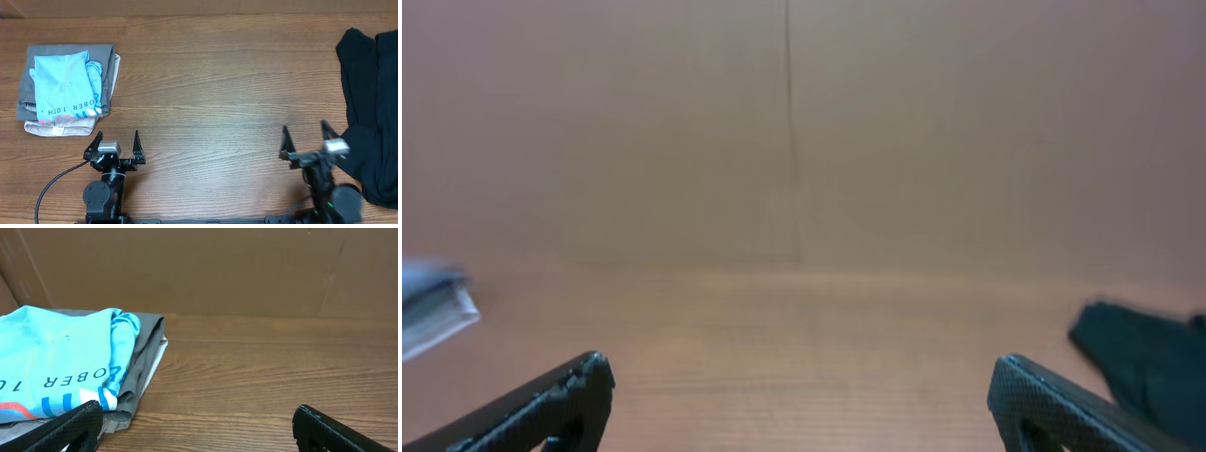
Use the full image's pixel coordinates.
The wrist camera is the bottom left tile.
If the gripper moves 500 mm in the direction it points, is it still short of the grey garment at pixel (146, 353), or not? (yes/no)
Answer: no
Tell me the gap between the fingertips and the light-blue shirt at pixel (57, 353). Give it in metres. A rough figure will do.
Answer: 0.24 m away.
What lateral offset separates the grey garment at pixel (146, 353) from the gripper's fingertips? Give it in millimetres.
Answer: 92 mm left to line up with the grey garment at pixel (146, 353).
